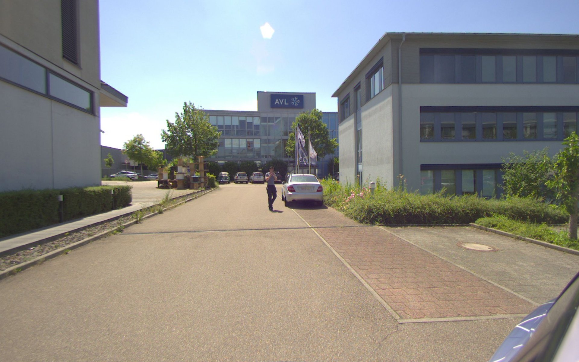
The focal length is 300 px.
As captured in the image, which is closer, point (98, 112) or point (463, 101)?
point (98, 112)

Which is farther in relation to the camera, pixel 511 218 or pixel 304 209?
pixel 304 209

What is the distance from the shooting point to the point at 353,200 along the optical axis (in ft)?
35.5

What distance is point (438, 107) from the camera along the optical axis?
17.0 metres

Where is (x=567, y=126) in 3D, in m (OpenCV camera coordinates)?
(18.25, -3.18, 19.34)

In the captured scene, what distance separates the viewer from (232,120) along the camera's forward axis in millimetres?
49667

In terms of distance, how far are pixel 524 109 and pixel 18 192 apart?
22.9 metres

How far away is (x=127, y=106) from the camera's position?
15636 millimetres

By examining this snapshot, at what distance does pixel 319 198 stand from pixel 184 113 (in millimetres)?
32020

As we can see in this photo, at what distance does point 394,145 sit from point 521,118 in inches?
306

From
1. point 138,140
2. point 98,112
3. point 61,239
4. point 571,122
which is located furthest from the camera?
point 138,140

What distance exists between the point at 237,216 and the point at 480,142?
14.8 meters

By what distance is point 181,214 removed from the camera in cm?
1100

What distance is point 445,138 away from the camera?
17.1 meters

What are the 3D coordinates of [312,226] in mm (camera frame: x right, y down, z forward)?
(765, 1307, 8386)

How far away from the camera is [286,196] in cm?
1341

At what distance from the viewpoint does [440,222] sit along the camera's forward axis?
8818 millimetres

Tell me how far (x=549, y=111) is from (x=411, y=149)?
8772 mm

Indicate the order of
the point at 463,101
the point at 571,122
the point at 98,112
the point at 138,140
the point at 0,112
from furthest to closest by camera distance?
the point at 138,140
the point at 571,122
the point at 463,101
the point at 98,112
the point at 0,112

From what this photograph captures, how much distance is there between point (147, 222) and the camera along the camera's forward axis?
9403mm

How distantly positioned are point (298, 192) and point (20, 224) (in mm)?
8976

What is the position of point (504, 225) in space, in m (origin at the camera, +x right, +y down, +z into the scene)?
(5.72, 1.20, 7.80)

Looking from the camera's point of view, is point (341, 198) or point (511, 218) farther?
point (341, 198)
